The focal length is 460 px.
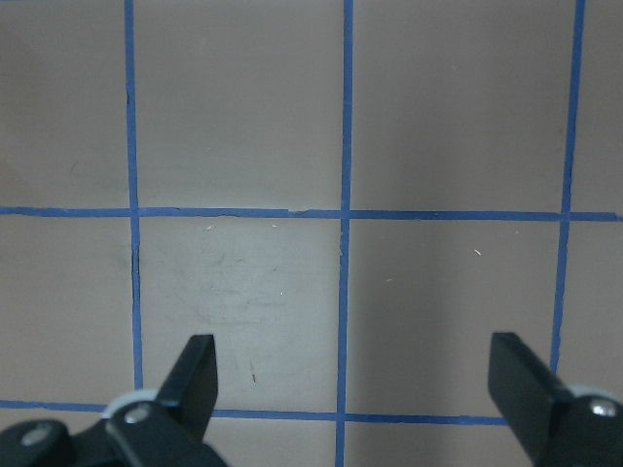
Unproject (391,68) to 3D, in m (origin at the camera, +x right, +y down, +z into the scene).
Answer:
(0.078, -0.176, 0.492)

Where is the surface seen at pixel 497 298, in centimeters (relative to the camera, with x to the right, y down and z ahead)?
(20.1, 7.5, 51.2)

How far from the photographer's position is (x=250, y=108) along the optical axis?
19.77 inches

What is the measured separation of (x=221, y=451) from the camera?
0.544 m

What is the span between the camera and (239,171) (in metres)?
0.510

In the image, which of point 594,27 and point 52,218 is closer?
point 594,27

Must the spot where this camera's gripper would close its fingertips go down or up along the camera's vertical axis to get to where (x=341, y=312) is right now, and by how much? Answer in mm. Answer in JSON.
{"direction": "down", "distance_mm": 54}

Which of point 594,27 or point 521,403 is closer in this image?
point 521,403

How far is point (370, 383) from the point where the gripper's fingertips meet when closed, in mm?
397

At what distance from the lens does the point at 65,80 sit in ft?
1.662

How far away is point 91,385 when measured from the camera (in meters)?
0.543

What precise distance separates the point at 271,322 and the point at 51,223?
0.279m

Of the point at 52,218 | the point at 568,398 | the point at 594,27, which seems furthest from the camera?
the point at 52,218

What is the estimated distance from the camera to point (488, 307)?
51.4cm

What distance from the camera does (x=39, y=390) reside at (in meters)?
0.547

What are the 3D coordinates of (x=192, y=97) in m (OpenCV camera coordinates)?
(-0.141, -0.148, 0.503)

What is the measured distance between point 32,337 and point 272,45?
44.0cm

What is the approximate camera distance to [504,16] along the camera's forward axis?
481 mm

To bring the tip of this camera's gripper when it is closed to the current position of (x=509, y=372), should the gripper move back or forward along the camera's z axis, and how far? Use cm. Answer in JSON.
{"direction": "back", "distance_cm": 3.1}

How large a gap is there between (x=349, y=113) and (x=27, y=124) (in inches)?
14.33

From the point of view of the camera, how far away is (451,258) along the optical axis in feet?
1.672

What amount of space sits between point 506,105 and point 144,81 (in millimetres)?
397

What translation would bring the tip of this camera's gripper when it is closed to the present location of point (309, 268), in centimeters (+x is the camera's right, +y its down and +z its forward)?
(-2.3, 0.2, 35.8)

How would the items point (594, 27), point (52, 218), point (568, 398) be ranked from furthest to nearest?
point (52, 218)
point (594, 27)
point (568, 398)

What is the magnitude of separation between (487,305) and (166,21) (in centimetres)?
47.4

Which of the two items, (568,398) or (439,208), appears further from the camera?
(439,208)

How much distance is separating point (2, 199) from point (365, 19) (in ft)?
1.504
